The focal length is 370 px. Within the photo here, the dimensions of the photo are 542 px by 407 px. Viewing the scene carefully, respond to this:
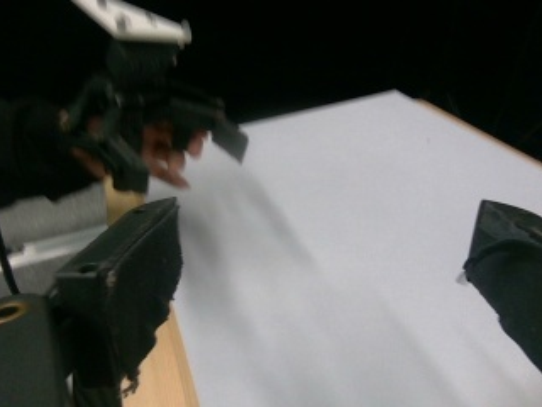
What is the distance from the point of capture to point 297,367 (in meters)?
0.289

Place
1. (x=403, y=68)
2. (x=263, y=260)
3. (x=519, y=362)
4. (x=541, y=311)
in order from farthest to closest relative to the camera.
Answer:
(x=403, y=68) → (x=263, y=260) → (x=519, y=362) → (x=541, y=311)

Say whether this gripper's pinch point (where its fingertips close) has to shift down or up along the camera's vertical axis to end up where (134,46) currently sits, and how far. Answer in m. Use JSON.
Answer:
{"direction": "up", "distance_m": 0.129}

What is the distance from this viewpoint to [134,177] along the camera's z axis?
241mm

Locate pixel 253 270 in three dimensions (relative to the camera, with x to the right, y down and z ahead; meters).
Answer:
(-0.017, 0.067, 0.371)

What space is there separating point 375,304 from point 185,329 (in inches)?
6.68

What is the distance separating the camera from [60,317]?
65 mm

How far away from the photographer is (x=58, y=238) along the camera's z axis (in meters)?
1.392

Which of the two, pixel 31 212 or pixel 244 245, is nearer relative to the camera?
pixel 244 245

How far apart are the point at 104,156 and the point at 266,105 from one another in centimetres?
109.2

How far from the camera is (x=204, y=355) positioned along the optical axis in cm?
30.3

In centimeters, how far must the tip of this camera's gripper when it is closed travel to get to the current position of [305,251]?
28.0

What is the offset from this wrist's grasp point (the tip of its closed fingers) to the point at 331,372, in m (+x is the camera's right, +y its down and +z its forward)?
(0.033, 0.125, 0.172)

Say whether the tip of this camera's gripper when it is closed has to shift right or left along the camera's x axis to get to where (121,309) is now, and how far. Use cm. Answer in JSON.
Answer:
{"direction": "left", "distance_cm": 4.1}

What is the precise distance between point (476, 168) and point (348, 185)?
18.2 centimetres

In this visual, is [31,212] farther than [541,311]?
Yes

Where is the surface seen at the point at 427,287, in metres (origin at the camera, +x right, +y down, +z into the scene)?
(0.148, 0.079, 0.340)

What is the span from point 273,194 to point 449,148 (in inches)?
10.97

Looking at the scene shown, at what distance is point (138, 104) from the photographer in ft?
1.000

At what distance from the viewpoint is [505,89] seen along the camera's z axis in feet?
4.285

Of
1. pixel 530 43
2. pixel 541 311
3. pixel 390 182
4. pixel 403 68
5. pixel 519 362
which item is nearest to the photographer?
pixel 541 311

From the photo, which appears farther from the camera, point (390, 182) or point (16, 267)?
point (16, 267)

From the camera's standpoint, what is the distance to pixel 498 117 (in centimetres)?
136.6

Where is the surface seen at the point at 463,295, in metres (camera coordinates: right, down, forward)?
(0.177, 0.085, 0.329)

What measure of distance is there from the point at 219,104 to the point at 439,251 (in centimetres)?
26.6

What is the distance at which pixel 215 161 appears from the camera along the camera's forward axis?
0.538 meters

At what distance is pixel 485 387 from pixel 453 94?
1539mm
